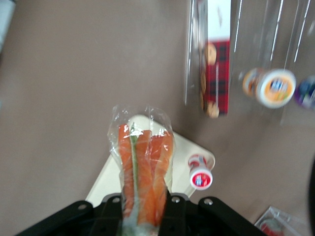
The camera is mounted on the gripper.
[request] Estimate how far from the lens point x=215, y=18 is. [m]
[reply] 0.326
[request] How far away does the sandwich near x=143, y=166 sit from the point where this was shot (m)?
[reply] 0.122
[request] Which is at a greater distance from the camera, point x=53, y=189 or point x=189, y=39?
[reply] point x=53, y=189
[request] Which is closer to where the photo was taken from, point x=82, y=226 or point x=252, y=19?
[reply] point x=82, y=226
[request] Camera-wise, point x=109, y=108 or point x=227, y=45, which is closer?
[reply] point x=227, y=45
